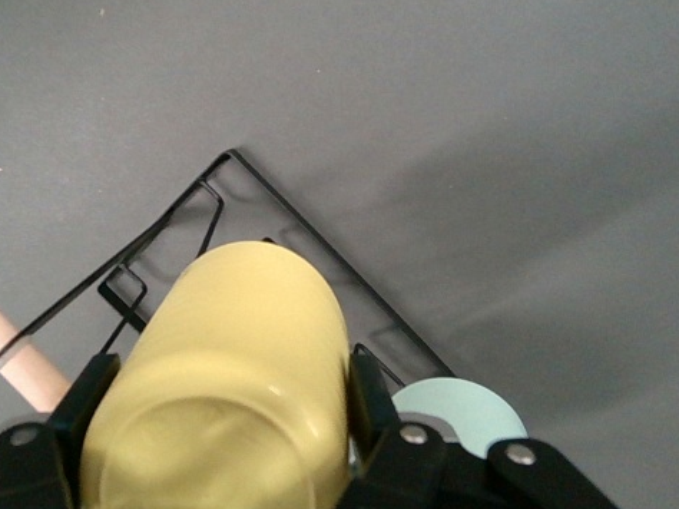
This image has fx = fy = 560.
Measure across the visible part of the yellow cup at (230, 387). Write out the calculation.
True size ~ 5.7 cm
Edge pixels: (111, 387), (345, 387)
Apparent size = 345 - 111 = 234 px
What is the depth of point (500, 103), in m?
0.31
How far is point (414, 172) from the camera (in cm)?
32.2
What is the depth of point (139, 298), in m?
0.36
